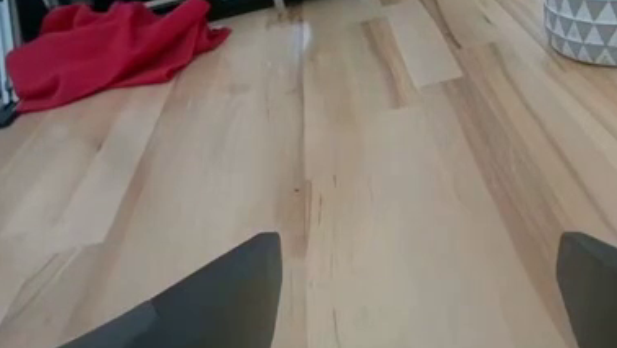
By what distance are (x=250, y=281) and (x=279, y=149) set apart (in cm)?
31.8

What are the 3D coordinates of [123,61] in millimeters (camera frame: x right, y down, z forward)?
(-196, -121, 593)

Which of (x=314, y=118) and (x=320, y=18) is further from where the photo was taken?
(x=320, y=18)

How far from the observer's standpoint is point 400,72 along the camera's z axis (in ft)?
1.475

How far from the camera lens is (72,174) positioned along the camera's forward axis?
1.518 ft

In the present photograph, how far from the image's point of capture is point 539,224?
26.9 centimetres

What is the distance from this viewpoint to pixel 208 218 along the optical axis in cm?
36.0

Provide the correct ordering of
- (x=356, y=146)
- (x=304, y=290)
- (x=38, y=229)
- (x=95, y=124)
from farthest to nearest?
1. (x=95, y=124)
2. (x=38, y=229)
3. (x=356, y=146)
4. (x=304, y=290)

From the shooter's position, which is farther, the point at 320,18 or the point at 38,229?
the point at 320,18

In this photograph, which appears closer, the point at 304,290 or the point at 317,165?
the point at 304,290

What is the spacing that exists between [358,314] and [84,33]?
20.00 inches

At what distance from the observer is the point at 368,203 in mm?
325

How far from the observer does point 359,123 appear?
40.1 centimetres

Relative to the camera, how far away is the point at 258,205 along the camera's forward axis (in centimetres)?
35.6

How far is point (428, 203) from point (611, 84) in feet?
0.557

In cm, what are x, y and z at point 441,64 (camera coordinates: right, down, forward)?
(11.4, -9.4, 44.1)

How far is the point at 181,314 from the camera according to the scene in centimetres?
7.3

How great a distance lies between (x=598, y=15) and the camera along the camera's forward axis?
1.136 ft

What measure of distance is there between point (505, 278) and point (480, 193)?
66 mm

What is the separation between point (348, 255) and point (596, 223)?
0.133m

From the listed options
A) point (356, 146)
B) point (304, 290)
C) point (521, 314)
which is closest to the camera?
point (521, 314)

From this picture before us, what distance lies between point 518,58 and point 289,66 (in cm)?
21.7

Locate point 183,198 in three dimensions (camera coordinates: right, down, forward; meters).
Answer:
(-0.086, 0.017, 0.387)
